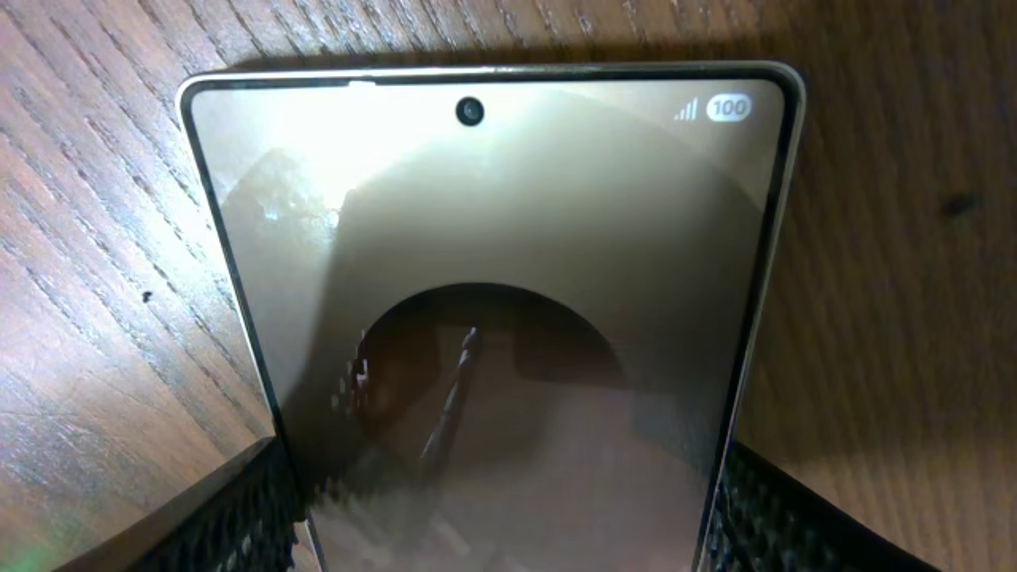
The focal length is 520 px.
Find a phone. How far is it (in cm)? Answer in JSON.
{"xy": [496, 224], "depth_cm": 6.9}
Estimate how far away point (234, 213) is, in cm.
7.2
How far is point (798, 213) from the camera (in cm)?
7.4
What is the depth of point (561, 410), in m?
0.08
